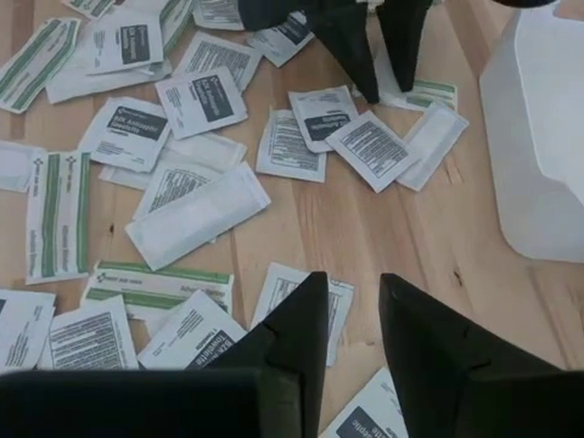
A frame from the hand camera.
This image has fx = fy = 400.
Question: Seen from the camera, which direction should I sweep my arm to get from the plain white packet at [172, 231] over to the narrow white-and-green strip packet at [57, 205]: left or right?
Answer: left

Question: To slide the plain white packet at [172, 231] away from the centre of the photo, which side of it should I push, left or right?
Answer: right

